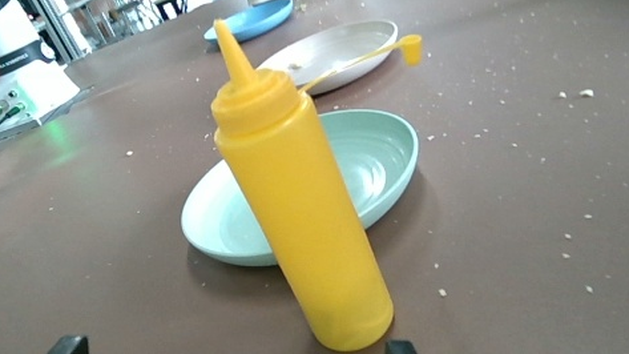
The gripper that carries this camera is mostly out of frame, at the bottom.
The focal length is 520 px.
What is the projected distance from the fingertips to the bottle at (270, 139) along the approach direction in millimeters? A rough figure will do. Return JSON.
=> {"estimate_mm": 59}
Next target the mint-green plate at (374, 143): what gripper-frame move gets the fingertips there in millimeters? A rough figure will do. Return JSON. Count right and up and forward as positive.
=> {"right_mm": 97, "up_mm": 46, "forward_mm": 280}
The bottle at (270, 139) is the target. How far do I shift sideways and vertically to align in millimeters? A rough figure will do. Return JSON. Count right and up as positive.
=> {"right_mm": 9, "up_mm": 64}
